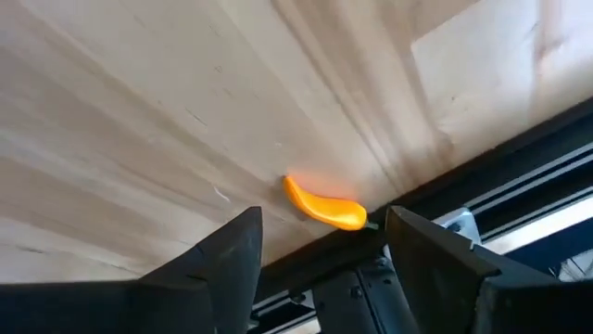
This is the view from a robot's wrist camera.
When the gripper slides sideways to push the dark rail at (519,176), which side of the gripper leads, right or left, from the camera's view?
right
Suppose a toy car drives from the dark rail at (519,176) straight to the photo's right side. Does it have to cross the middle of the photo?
no
